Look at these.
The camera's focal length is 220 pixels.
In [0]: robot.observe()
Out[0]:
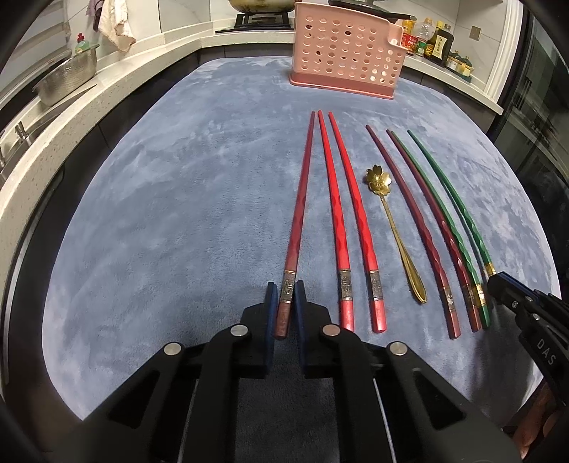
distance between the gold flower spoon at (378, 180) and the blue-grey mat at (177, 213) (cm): 16
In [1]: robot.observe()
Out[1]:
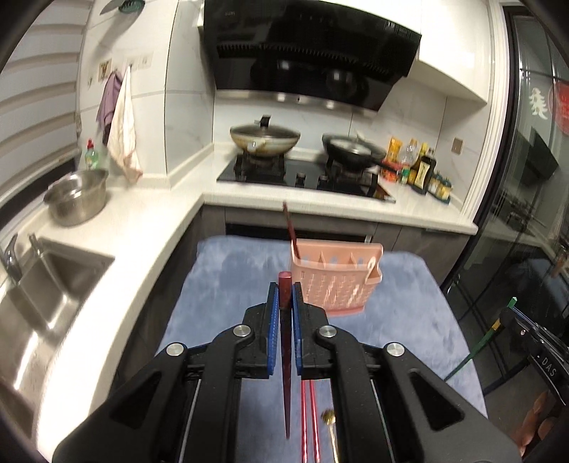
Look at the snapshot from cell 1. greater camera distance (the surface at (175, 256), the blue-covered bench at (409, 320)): surface at (175, 256)
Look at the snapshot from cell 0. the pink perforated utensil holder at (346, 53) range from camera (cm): 24
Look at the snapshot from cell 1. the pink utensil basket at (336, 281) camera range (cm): 38
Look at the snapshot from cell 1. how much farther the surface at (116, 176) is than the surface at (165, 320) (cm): 17
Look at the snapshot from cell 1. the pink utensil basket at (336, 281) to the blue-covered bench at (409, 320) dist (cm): 24
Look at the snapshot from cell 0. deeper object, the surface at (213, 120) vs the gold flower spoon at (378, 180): surface at (213, 120)
